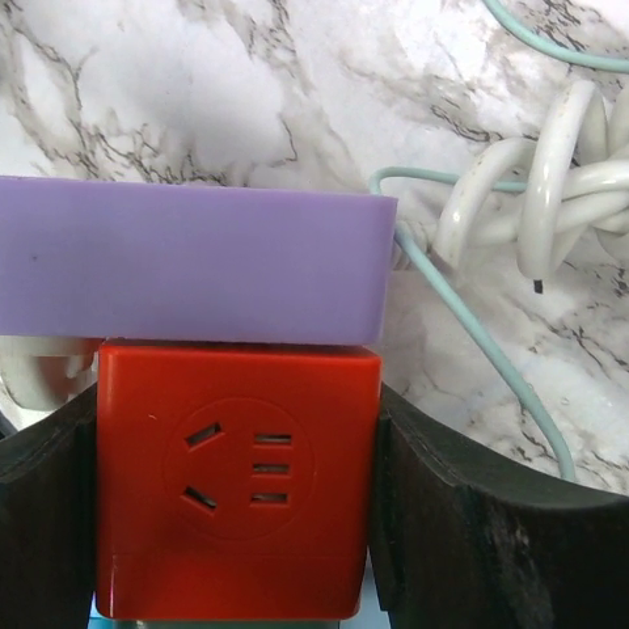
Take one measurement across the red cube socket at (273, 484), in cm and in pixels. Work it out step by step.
Physical size ≈ 5.5 cm
Edge pixels: (97, 480), (369, 487)
Size in pixels = √((369 - 97)² + (487 - 480)²) = 272 px
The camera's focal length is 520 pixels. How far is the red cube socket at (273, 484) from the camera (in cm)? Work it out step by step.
Distance from the camera = focal length · physical size / size in pixels = 520 · 5.5 / 272 = 10.5 cm
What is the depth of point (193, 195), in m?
0.098
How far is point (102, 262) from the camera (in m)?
0.099
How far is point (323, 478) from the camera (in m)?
0.105
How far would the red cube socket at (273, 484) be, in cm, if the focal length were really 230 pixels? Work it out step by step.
Distance from the camera = focal length · physical size / size in pixels = 230 · 5.5 / 272 = 4.7 cm
